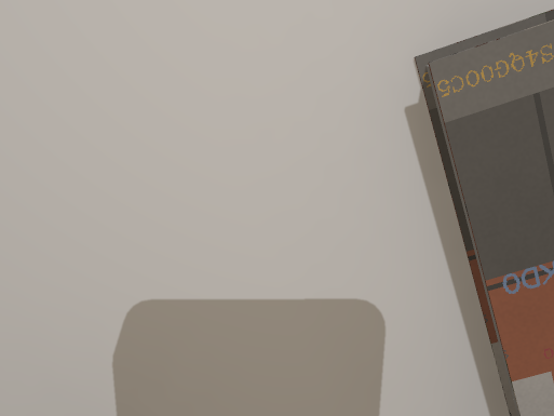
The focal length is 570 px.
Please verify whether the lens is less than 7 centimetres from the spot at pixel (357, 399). No
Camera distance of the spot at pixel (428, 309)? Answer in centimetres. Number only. 11.8
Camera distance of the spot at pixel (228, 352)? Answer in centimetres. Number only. 12.4
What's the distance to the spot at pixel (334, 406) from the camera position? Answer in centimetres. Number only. 12.7
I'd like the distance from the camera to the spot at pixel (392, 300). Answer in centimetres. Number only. 11.8
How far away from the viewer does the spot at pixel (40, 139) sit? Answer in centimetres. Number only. 11.2
